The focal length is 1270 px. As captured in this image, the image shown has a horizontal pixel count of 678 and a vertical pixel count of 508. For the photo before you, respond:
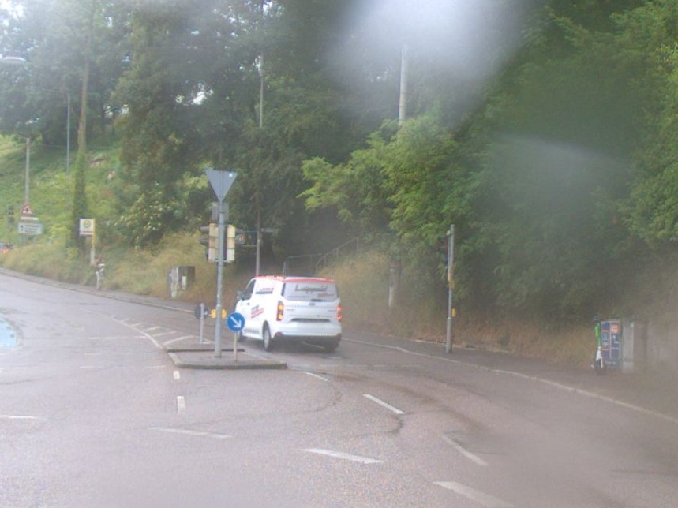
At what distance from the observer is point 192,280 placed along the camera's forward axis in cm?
5966

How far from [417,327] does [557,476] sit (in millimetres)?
27787

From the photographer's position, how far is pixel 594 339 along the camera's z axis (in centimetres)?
2991

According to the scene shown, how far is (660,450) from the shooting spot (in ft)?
49.3

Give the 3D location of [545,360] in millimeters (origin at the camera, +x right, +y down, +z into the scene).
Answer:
(5125, 2521, 31240)

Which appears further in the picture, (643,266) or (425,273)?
(425,273)

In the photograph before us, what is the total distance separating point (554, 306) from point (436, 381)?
8.82 m

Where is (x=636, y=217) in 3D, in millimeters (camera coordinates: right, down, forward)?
(5487, -661, 23270)

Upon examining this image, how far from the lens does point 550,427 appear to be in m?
17.1

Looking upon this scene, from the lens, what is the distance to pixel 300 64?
2360 inches

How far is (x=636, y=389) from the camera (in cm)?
2300

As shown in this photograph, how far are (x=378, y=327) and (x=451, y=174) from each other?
21.5 feet

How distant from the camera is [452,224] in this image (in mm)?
36700

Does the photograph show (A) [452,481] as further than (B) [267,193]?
No

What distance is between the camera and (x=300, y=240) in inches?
2172

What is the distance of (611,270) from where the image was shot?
27713mm

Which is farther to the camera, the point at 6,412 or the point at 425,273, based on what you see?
the point at 425,273

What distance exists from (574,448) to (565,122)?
12.8m

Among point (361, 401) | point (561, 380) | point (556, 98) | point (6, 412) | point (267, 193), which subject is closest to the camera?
point (6, 412)

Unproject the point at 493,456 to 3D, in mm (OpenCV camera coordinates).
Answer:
(1713, 2137, 13954)

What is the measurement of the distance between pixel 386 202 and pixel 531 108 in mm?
10821

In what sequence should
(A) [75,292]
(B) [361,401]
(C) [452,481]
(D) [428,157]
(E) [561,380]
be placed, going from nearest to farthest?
(C) [452,481] < (B) [361,401] < (E) [561,380] < (D) [428,157] < (A) [75,292]

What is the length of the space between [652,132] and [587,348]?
7145 mm
